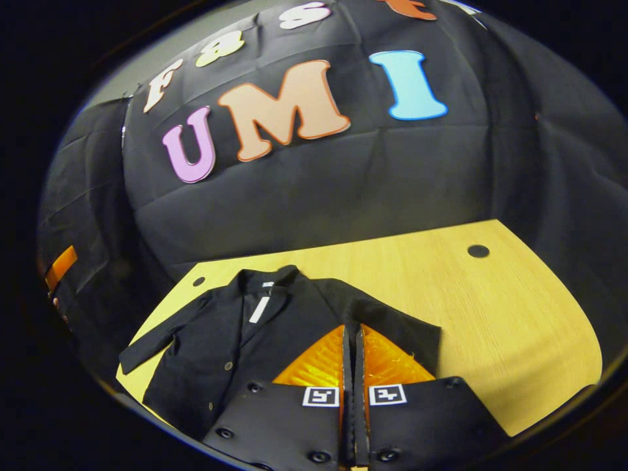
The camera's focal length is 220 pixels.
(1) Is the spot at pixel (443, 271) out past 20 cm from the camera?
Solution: Yep
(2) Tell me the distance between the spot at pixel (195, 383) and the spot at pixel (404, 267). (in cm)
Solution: 53.1 cm
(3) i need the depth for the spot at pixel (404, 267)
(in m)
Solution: 0.453 m
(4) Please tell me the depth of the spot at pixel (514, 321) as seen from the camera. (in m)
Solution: 0.206 m
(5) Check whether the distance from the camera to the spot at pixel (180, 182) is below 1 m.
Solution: Yep
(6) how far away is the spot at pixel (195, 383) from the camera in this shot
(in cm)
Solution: 25.8 cm
